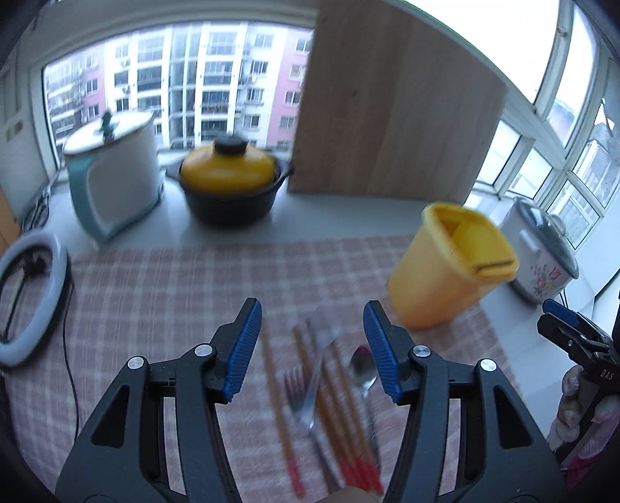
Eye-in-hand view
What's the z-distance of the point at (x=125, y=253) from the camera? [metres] 0.272 m from the camera.
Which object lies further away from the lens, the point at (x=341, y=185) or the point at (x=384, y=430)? My answer is the point at (x=341, y=185).
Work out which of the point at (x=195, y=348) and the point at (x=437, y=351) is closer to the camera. That's the point at (x=195, y=348).
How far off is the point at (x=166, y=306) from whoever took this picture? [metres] It's 0.243 m away.
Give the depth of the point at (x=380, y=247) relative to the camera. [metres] Depth: 0.394 m.
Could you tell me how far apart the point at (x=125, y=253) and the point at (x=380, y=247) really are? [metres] 0.406 m or so.
